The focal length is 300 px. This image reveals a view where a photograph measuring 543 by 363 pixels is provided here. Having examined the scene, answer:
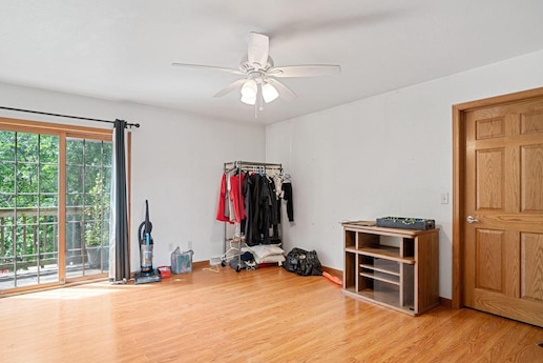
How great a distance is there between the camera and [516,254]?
2835 millimetres

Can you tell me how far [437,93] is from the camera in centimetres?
332

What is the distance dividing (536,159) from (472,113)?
28.1 inches

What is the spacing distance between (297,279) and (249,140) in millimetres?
2572

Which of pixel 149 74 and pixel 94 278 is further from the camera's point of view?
pixel 94 278

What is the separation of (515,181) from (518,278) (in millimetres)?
893

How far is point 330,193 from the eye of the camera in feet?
14.7

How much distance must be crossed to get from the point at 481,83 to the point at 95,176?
181 inches

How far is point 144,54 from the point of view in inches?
104

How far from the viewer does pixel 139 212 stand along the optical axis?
4.21 metres

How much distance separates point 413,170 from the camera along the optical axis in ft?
11.6

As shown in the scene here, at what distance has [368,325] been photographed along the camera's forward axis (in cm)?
269

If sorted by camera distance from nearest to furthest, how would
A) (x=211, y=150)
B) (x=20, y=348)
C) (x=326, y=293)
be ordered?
(x=20, y=348) < (x=326, y=293) < (x=211, y=150)

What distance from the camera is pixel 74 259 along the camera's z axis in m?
3.79

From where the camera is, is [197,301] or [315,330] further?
[197,301]

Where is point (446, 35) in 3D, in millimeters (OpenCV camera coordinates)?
(1360, -1130, 2408)

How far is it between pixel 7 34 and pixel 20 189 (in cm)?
190

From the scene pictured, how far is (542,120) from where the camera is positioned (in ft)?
8.97

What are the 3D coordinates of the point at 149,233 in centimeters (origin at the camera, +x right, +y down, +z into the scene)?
(-169, 72, 410)

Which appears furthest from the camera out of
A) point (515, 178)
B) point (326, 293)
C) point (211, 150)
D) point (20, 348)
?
point (211, 150)

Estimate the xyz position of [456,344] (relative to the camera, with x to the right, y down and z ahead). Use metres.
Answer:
(1.45, 1.28, 2.36)

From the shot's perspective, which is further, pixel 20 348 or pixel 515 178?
pixel 515 178

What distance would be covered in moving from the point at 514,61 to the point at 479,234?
1639mm
